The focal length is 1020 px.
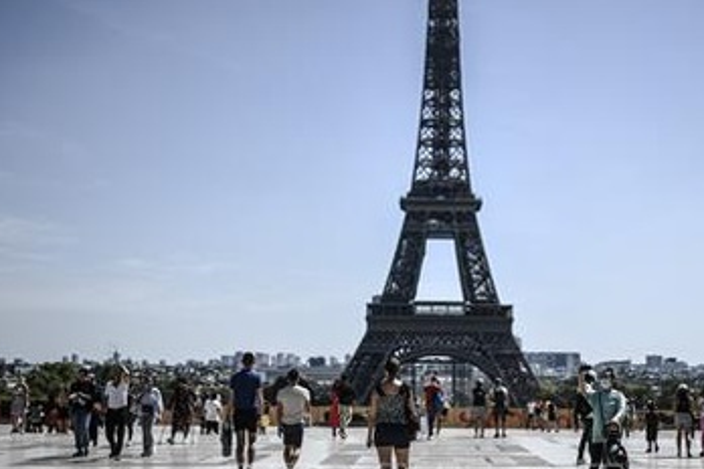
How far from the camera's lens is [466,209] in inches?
3041

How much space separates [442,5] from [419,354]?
1040 inches

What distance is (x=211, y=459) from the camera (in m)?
20.5

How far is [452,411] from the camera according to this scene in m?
40.2

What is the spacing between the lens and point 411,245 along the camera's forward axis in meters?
78.1

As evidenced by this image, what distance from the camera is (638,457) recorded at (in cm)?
2086

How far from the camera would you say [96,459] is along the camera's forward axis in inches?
798

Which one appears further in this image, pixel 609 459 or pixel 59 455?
pixel 59 455

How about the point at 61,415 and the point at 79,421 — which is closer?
the point at 79,421

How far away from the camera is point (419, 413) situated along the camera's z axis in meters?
27.0

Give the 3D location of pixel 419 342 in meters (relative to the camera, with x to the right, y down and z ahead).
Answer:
(4.99, 7.91, 74.61)

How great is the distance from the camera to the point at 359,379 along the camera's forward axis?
240 ft

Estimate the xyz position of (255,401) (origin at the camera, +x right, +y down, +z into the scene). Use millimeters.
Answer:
(-1509, 2673, 16688)

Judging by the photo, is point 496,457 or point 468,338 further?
point 468,338

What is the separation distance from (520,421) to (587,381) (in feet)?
83.3

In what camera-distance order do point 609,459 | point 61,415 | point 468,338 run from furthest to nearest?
point 468,338 > point 61,415 > point 609,459

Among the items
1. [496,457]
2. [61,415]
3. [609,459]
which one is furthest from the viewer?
[61,415]

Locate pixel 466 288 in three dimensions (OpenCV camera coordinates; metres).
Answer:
(8.60, 4.04, 76.36)

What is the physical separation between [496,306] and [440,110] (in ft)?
52.8

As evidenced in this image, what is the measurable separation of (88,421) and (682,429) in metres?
12.3

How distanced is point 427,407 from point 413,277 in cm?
5112

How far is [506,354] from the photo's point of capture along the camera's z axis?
7250cm

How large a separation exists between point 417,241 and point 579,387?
211 feet
